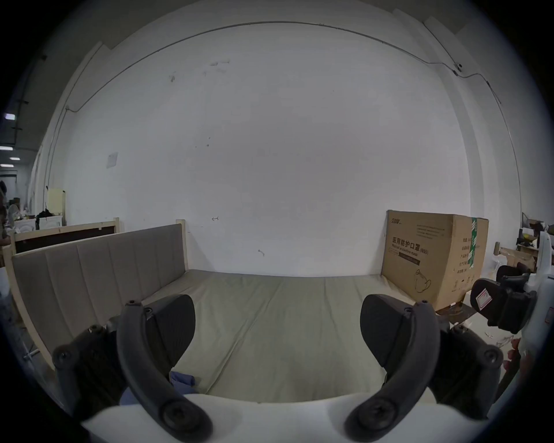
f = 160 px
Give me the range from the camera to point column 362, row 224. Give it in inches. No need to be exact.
It's 42in away.

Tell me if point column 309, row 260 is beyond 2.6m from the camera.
No.

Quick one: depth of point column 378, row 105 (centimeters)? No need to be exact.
That's 96cm.

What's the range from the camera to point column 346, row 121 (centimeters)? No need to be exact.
About 100cm from the camera.

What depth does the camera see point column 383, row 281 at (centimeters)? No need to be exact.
It's 93cm away.

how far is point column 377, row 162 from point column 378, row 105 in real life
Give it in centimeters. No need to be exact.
Approximately 53cm.

